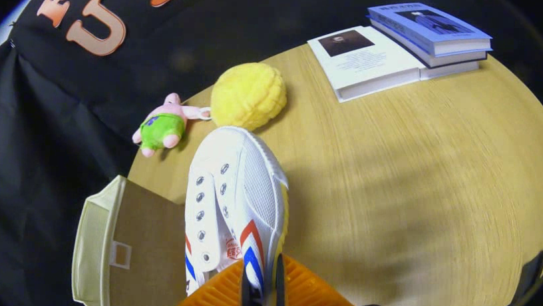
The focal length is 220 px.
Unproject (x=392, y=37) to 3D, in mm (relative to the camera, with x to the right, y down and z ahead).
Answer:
(264, -295, 357)

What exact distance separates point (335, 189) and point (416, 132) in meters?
0.157

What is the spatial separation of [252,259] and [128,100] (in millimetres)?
1106

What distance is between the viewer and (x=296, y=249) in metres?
0.261

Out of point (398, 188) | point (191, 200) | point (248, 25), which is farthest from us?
point (248, 25)

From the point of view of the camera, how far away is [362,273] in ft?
0.661

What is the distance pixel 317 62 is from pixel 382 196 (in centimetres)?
39.6

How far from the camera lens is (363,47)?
1.275 ft

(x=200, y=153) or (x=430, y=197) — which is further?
(x=430, y=197)

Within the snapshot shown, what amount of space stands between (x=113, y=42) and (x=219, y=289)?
102.8 cm

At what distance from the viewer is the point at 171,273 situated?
26.1 cm

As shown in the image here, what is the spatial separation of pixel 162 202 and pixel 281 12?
0.676 m

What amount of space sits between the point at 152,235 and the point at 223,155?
0.221 metres

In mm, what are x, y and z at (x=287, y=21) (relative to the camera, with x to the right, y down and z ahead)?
(53, -486, 577)

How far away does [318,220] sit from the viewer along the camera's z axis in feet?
0.894

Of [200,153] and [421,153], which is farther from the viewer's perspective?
[421,153]

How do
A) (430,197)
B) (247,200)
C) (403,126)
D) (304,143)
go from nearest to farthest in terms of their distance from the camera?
(247,200), (430,197), (403,126), (304,143)

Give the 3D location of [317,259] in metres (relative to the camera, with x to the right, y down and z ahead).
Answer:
(0.059, 0.151, 0.239)

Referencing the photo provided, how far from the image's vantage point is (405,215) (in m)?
0.218

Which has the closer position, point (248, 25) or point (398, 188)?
point (398, 188)

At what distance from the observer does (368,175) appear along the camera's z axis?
0.275m

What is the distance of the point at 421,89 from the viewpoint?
11.80 inches

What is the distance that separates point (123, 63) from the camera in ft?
2.344
